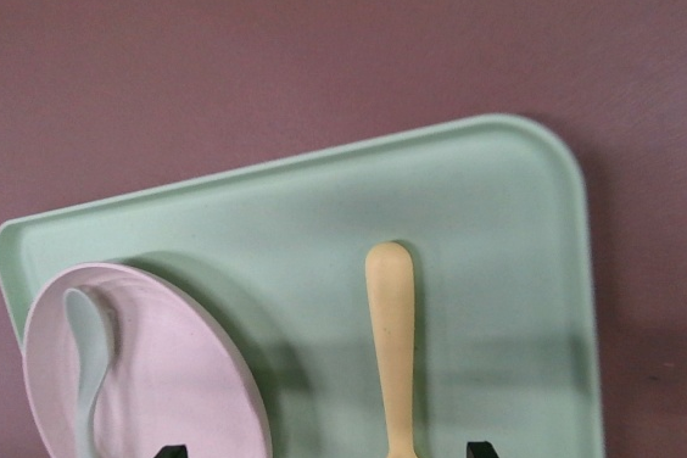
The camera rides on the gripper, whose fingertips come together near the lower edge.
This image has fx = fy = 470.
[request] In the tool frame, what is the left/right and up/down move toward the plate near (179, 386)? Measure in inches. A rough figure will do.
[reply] 4 in left, then 1 in down
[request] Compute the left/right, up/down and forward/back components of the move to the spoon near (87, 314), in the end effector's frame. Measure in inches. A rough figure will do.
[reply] 6 in left, then 1 in up, then 5 in forward
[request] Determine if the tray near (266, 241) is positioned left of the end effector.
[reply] Yes
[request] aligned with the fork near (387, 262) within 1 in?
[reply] No
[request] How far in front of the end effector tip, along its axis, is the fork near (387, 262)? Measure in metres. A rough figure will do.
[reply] Roughly 0.06 m
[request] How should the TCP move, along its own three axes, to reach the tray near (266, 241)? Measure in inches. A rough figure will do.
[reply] 1 in left, then 3 in up, then 4 in forward
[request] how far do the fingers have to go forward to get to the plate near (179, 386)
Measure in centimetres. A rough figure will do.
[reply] Roughly 13 cm
